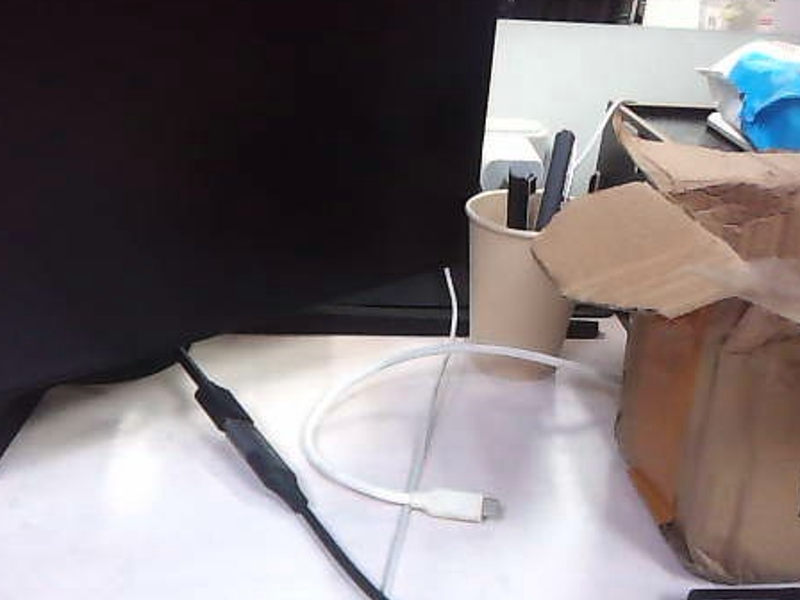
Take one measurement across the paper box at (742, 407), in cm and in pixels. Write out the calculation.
Real size ≈ 18.5 cm
Edges: (742, 154), (742, 581)
Size in pixels = 581 − 154 = 427 px
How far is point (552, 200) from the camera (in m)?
0.460
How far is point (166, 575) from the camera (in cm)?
31.9
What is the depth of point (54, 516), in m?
0.348
